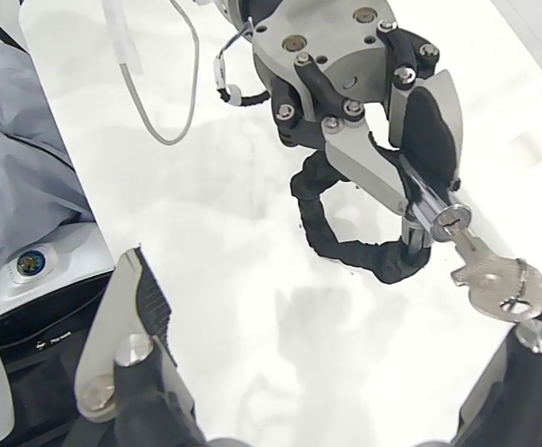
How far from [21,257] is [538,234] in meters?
0.82

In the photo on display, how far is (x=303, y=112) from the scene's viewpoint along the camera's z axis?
18.4 centimetres

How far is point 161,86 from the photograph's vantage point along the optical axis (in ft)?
1.63

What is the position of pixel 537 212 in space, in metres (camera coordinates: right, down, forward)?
(0.304, -0.013, 0.370)

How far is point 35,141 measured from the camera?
69.7 centimetres

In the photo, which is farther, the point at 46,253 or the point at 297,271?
the point at 46,253

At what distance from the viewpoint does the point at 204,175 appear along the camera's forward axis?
46.2 centimetres

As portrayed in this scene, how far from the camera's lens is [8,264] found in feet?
2.37

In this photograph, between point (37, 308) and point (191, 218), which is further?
point (37, 308)

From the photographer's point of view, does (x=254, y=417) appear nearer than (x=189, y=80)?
Yes

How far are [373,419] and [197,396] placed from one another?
0.19 m

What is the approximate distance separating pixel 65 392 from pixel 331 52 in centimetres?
80.6

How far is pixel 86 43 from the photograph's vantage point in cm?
52.4

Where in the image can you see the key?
(498, 287)

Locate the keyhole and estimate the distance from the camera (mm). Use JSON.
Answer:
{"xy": [454, 215], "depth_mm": 136}

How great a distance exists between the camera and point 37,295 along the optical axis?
72.0 cm

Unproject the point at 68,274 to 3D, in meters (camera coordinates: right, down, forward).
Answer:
(-0.361, 0.092, 0.723)

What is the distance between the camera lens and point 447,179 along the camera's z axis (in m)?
0.14
